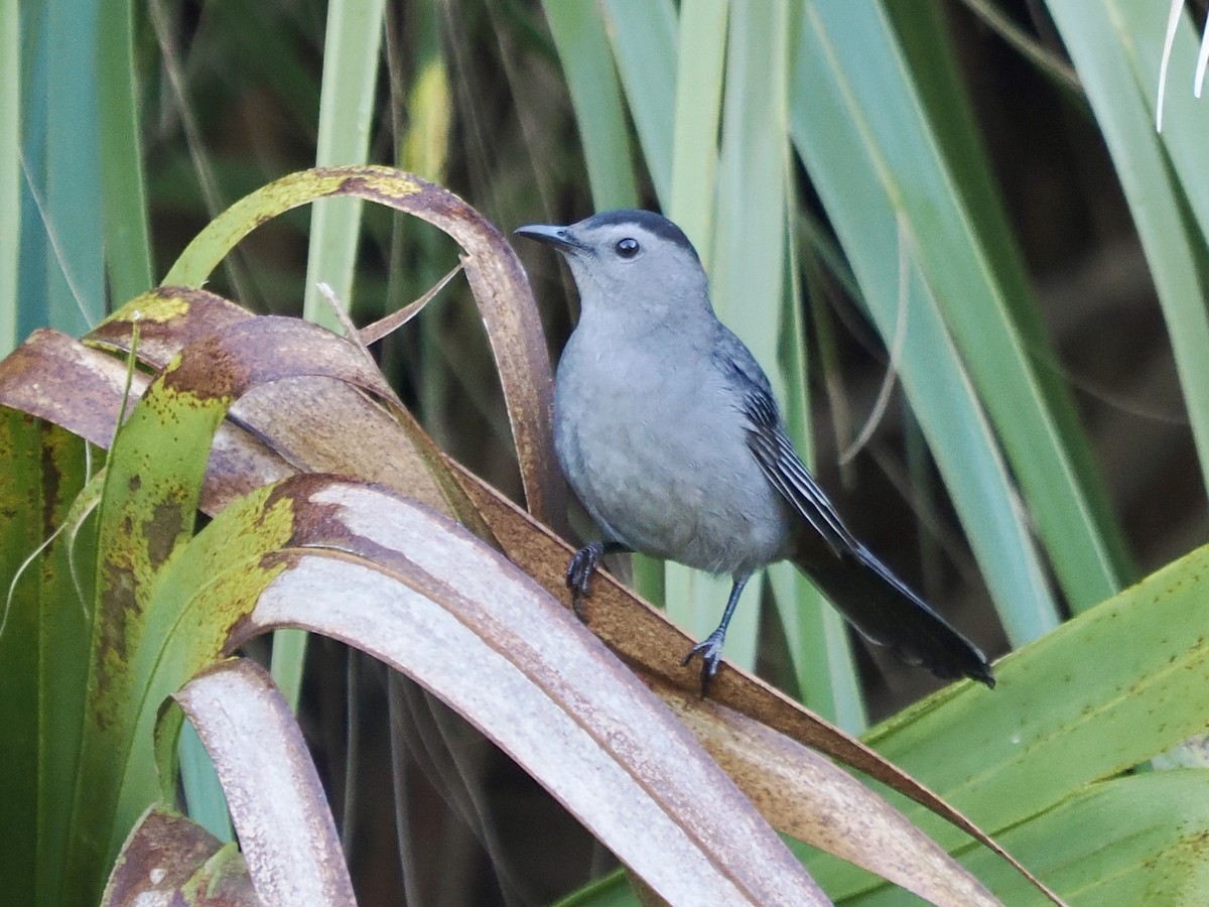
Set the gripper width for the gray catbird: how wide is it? roughly 8.2 centimeters
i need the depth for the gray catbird roughly 65.6 centimeters
